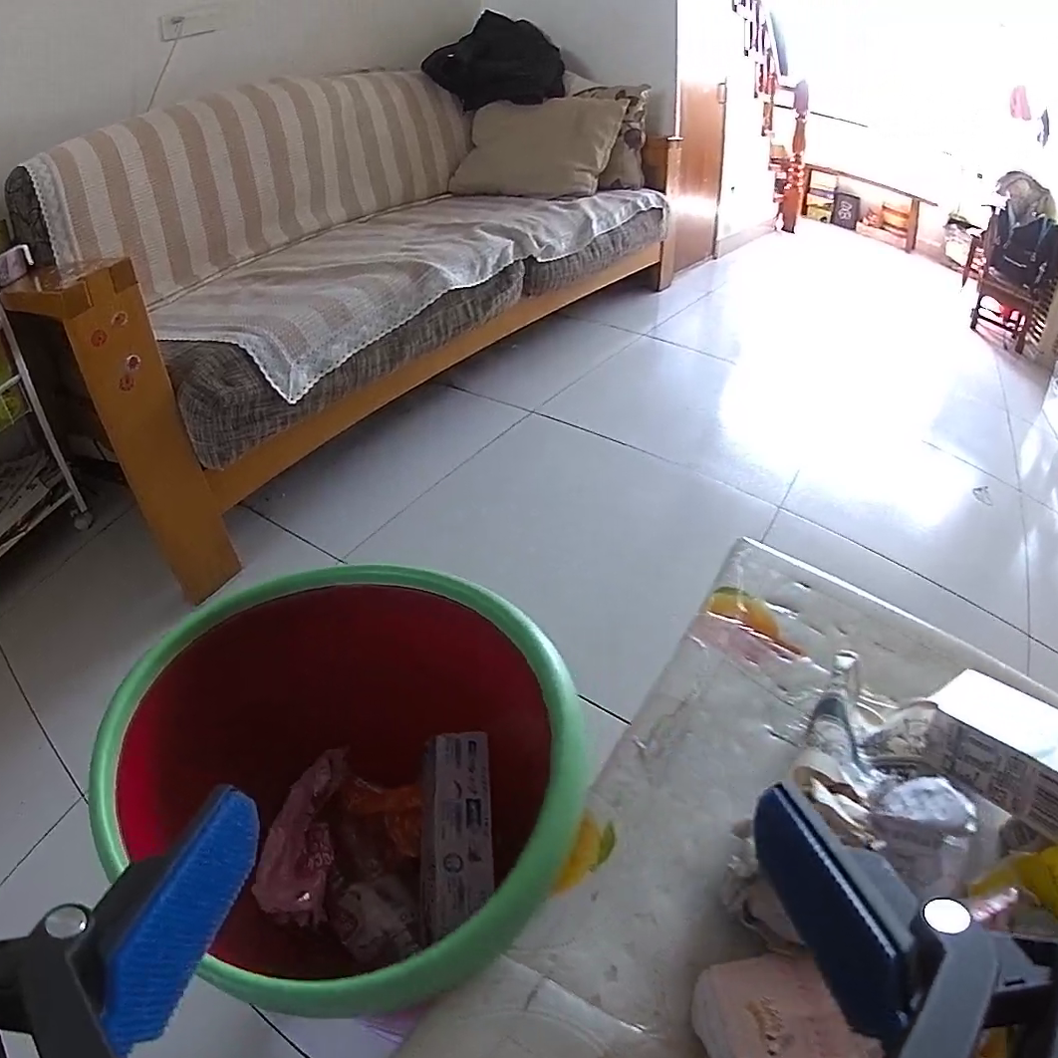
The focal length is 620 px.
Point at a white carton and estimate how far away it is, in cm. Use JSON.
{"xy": [1020, 754], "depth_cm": 20.7}
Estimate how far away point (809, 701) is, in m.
0.31
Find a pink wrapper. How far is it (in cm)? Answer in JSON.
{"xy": [303, 849], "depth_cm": 40.9}
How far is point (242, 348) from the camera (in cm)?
81.2
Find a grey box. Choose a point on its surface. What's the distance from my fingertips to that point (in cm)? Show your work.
Where the fingertips would meet: at (511, 784), depth ≈ 12.9 cm
Grey box: at (457, 824), depth ≈ 37.2 cm
Ahead = object depth − fingertip depth = 37.2 − 12.9 = 24.3 cm
Right of the fingertips ≈ -3.2 cm
Down from the fingertips ≈ 9.6 cm
Distance = √(ahead² + right² + down²) = √(24.3² + (-3.2)² + 9.6²) = 26.3 cm
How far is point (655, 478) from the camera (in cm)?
117.7
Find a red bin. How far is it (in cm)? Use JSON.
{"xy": [338, 789], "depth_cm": 43.5}
